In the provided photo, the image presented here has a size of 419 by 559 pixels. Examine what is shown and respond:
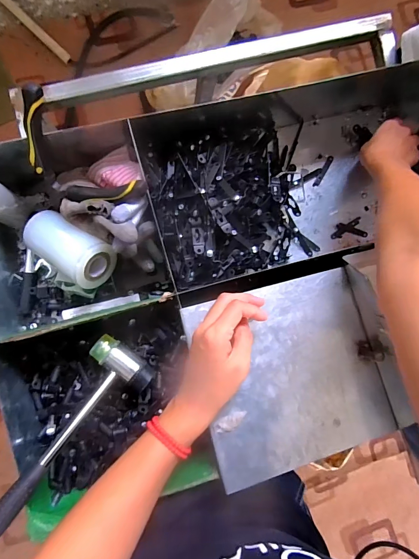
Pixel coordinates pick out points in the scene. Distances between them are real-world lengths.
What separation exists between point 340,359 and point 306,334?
0.162 feet

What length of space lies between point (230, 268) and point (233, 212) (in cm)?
8.4

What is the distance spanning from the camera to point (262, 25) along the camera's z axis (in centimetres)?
106.9

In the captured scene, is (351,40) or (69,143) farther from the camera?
(351,40)

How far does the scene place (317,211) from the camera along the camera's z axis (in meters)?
0.511

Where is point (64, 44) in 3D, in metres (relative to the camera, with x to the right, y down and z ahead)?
(-0.516, -0.833, 1.212)

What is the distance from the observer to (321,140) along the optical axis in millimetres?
798

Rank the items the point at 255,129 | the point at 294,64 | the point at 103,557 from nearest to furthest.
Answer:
the point at 103,557, the point at 255,129, the point at 294,64

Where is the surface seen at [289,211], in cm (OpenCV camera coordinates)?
(11.7, -9.9, 49.8)

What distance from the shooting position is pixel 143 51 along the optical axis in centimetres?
131.6

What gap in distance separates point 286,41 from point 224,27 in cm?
52.8

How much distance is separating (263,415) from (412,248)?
0.225m

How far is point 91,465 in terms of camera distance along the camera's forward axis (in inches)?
16.28

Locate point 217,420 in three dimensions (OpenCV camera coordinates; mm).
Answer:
(8, 149, 361)

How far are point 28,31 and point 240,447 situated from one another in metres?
1.483

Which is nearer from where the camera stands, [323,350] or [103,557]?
[103,557]

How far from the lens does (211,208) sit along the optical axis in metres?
0.395

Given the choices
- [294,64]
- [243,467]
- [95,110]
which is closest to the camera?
[243,467]

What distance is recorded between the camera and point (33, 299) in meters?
0.453

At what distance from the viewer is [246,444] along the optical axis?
36.5 cm

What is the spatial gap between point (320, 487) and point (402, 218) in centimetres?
132.1

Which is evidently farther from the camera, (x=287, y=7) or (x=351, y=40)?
(x=287, y=7)

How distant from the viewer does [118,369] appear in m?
0.398
